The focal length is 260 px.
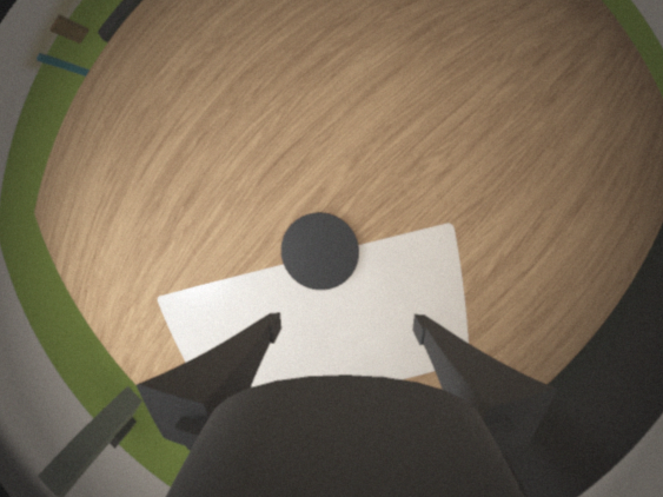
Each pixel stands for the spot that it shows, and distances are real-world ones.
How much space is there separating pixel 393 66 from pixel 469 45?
0.382 ft

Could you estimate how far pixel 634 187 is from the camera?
0.733 ft

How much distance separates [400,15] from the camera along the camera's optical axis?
23.5 centimetres

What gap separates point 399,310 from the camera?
12.01 inches

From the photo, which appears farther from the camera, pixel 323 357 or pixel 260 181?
pixel 323 357

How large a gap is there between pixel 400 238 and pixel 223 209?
8.61 inches

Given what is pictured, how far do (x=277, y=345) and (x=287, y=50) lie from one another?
15.26 inches

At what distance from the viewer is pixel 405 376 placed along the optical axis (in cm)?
32.2

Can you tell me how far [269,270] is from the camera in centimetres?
31.2

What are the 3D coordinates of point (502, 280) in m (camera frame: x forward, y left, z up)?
(0.285, -0.221, -0.042)

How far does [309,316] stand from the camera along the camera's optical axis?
31.8 centimetres

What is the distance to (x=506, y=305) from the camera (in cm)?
29.0

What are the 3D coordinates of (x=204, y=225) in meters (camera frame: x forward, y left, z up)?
(0.311, 0.166, 0.030)

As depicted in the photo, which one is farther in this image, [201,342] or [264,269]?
[201,342]

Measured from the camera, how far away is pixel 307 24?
249mm

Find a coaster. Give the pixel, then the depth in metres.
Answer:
[319,251], 0.297 metres

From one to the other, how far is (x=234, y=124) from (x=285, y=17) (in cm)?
16.9
